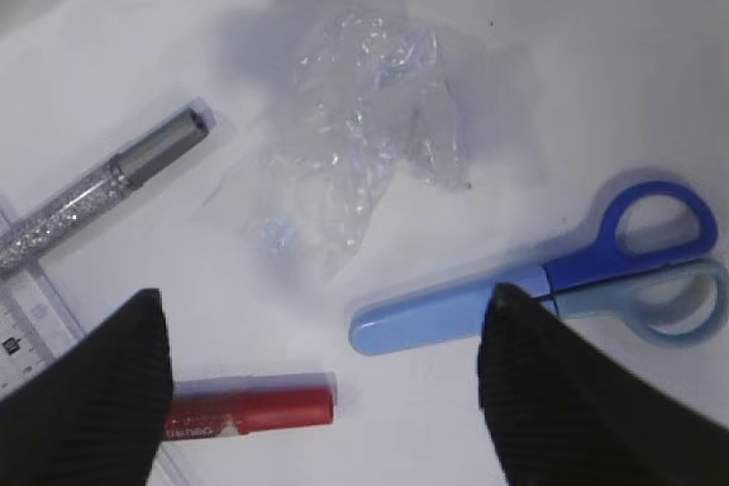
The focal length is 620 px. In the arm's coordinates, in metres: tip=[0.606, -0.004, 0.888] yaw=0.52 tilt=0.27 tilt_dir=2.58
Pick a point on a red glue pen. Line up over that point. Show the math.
Red glue pen: at (210, 415)
Spot straight below the gripper: (349, 195)
Error right in the image ≈ -0.046 m
Error up in the image ≈ -0.075 m
Image right, in the arm's axes = (cos(yaw), sin(yaw)) = (cos(0.52), sin(0.52)) = (0.868, 0.497)
Image up, in the arm's axes = (-sin(yaw), cos(yaw)) = (-0.497, 0.868)
Move = error right × image right + error up × image up = -0.046 × (0.868, 0.497) + (-0.075) × (-0.497, 0.868) = (-0.003, -0.088) m
New position = tip + move = (0.606, -0.004) + (-0.003, -0.088) = (0.603, -0.092) m
Length of the move = √((-0.003)² + (-0.088)²) = 0.088 m
Already lined up (within 0.02 m)? 0.088 ≥ 0.02, so no
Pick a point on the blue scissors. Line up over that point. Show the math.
Blue scissors: at (600, 279)
Spot straight below the gripper: (349, 195)
Error right in the image ≈ 0.080 m
Error up in the image ≈ -0.023 m
Image right, in the arm's axes = (cos(yaw), sin(yaw)) = (cos(0.52), sin(0.52)) = (0.868, 0.497)
Image up, in the arm's axes = (-sin(yaw), cos(yaw)) = (-0.497, 0.868)
Move = error right × image right + error up × image up = 0.080 × (0.868, 0.497) + (-0.023) × (-0.497, 0.868) = (0.081, 0.020) m
New position = tip + move = (0.606, -0.004) + (0.081, 0.020) = (0.687, 0.016) m
Length of the move = √(0.081² + 0.020²) = 0.083 m
Already lined up (within 0.02 m)? 0.083 ≥ 0.02, so no
